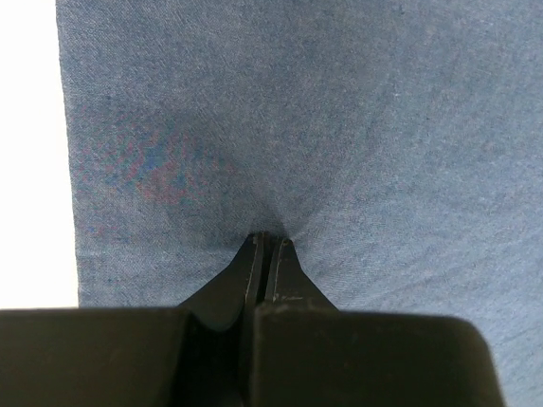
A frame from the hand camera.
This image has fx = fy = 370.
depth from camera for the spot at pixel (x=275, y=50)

109 mm

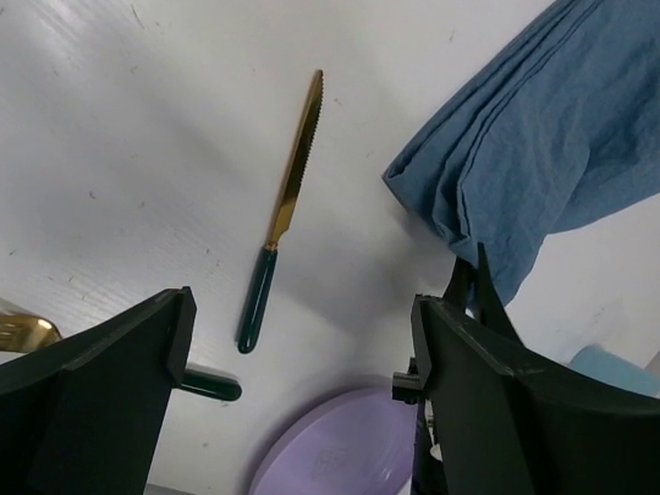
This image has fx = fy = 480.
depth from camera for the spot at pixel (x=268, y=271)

322 mm

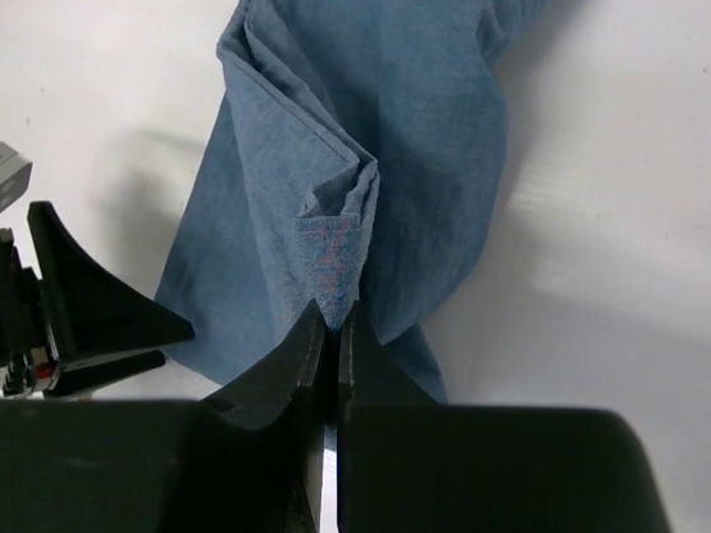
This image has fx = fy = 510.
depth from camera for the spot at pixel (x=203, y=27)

375 mm

